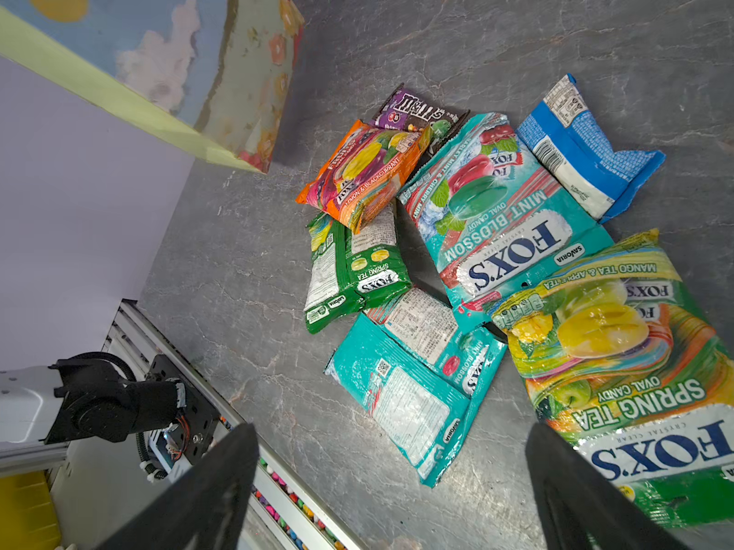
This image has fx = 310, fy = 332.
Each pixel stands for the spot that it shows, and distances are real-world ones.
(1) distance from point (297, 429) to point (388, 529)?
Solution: 0.137 m
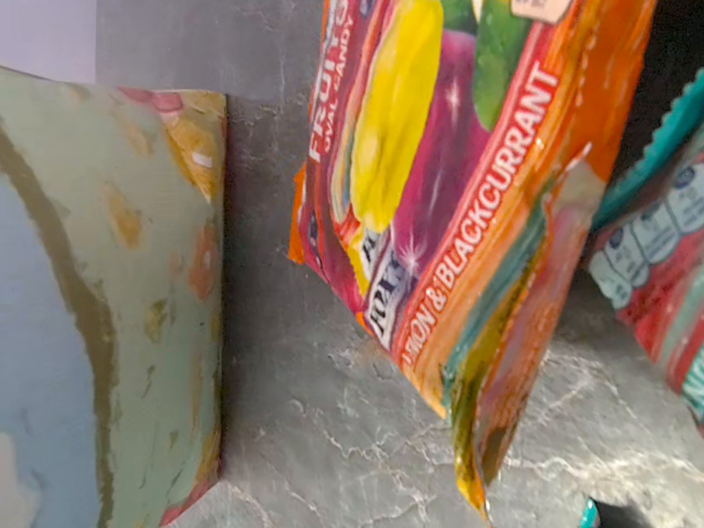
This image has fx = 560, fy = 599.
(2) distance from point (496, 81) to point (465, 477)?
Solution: 0.075 m
